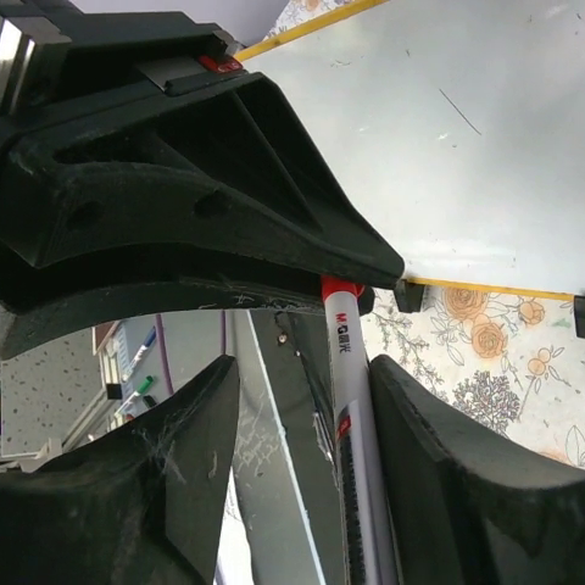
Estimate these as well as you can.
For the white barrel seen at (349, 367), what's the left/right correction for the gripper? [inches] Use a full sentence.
In the left-right direction, the white barrel seen at (349, 367) is displaced from the claw by 0.5 in right.
